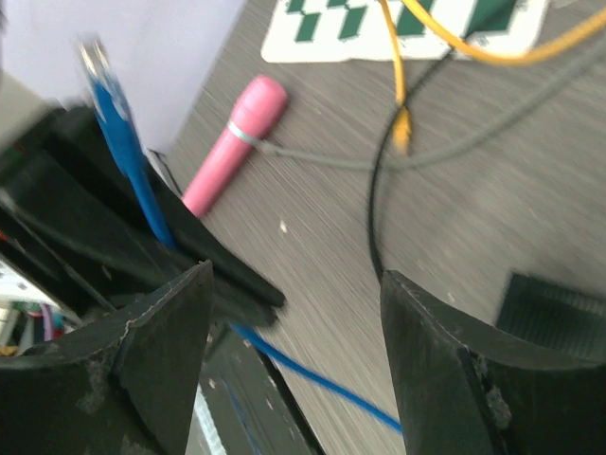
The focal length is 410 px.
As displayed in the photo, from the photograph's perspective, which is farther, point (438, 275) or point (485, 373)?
point (438, 275)

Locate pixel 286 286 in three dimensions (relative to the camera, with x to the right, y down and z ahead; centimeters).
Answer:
(-1.7, 6.0, 41.5)

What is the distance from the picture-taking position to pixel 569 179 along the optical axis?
0.830 feet

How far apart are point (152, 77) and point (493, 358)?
678 mm

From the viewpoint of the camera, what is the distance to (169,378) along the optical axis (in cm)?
10.2

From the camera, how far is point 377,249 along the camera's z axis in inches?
13.51

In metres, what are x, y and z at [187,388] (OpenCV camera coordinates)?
(-0.034, 0.047, 0.119)

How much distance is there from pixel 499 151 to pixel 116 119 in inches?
9.90

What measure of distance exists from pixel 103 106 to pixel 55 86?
55.5 cm

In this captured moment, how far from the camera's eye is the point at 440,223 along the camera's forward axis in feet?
1.013

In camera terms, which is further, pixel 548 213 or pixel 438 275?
pixel 438 275

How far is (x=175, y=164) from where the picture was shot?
2.125 ft

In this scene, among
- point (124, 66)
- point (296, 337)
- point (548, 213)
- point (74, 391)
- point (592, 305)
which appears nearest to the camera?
point (74, 391)

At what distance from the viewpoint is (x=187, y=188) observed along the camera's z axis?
605 millimetres

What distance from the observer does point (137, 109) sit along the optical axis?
65.4 cm

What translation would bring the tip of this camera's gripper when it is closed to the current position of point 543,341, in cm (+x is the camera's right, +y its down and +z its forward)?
(13.6, 4.5, 7.4)

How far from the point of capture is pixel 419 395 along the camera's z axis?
9.9 cm

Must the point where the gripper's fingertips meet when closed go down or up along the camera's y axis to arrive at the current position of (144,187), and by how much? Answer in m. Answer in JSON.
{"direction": "up", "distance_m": 0.033}

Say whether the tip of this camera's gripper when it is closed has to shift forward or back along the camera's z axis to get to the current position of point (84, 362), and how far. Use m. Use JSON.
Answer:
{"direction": "back", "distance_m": 0.085}

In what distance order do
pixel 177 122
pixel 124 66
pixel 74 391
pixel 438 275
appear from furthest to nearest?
pixel 177 122 > pixel 124 66 > pixel 438 275 > pixel 74 391

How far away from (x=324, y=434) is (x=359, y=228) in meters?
0.179

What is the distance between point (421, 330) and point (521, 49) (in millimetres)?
274

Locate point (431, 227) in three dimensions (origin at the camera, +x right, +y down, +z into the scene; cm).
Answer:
(9.8, 0.0, 31.4)

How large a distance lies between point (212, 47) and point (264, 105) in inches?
9.94

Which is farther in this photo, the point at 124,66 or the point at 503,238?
the point at 124,66

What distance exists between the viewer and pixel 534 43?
0.929 feet

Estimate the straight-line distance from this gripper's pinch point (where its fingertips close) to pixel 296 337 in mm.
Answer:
258
